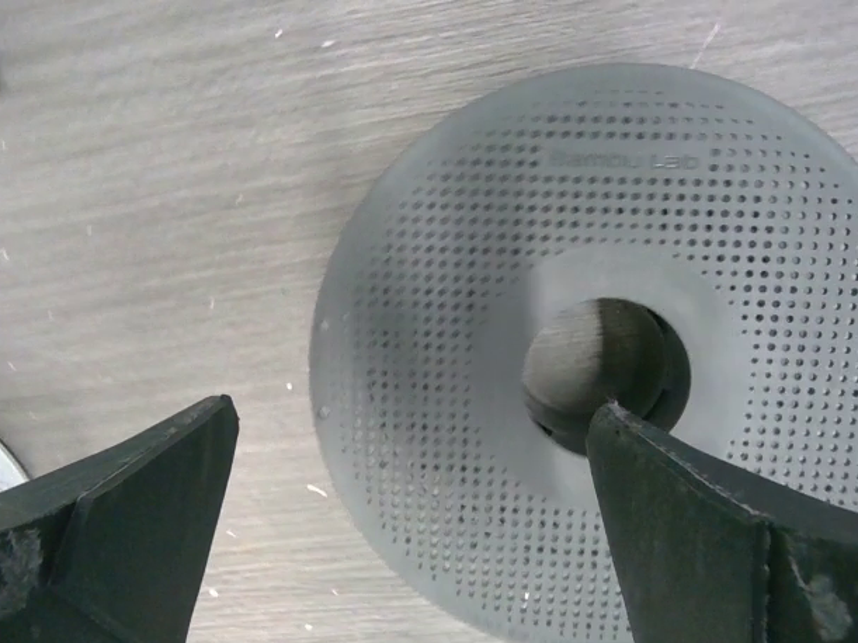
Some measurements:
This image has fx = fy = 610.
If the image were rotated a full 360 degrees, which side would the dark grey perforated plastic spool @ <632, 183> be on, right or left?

right

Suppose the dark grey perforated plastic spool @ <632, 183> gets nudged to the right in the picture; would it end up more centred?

no

